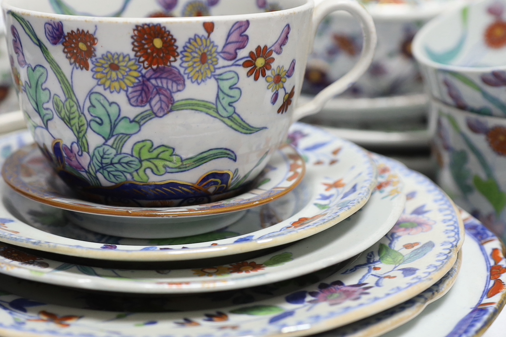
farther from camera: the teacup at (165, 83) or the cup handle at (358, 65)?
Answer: the cup handle
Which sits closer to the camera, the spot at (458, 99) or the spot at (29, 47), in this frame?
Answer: the spot at (29, 47)
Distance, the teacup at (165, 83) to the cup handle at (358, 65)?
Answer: 9.3 cm
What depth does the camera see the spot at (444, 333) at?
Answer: 31.3 cm
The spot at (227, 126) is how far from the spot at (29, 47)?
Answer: 7.1 cm
